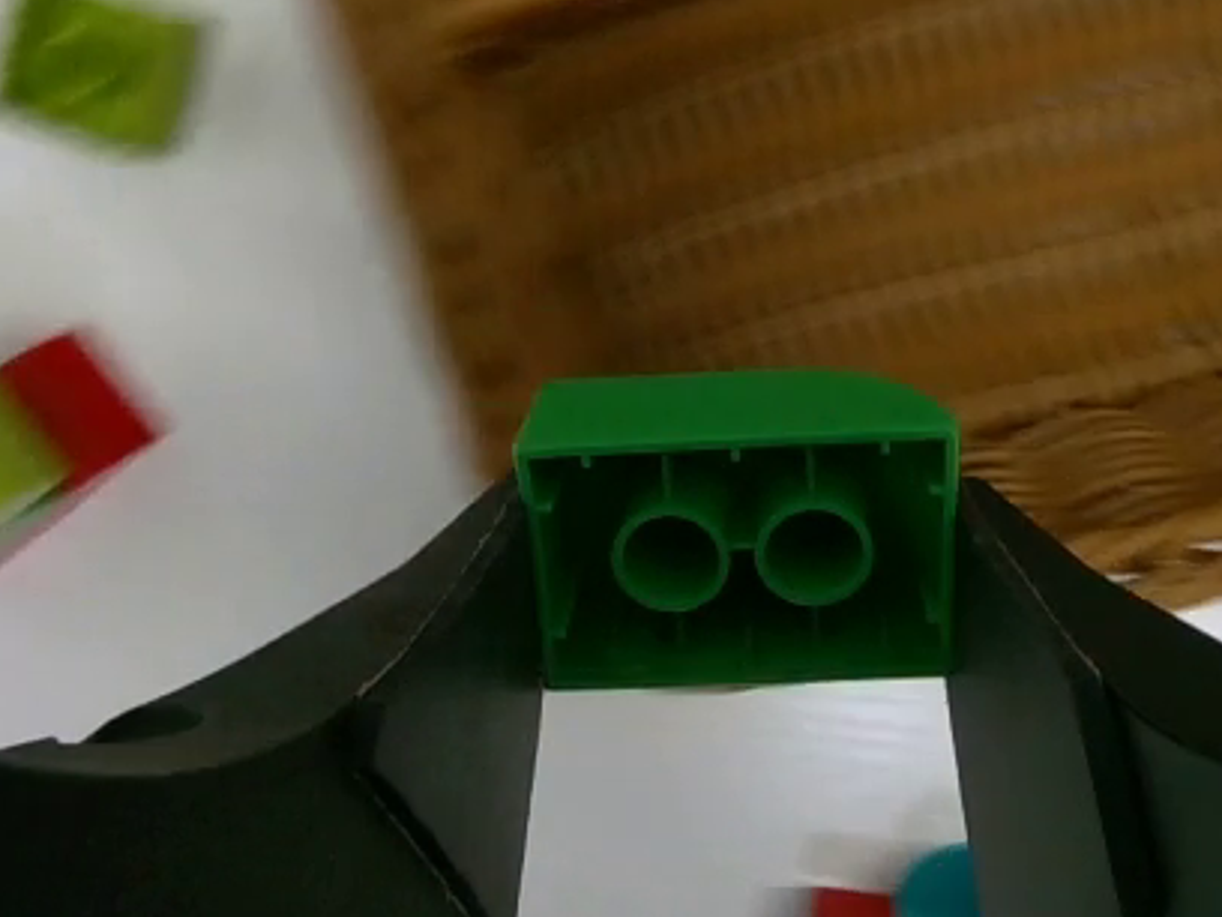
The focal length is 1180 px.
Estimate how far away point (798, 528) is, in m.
0.131
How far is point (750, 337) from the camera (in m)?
0.252
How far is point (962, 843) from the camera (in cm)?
27.5
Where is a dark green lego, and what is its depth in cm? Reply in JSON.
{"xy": [738, 531], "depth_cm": 12.5}
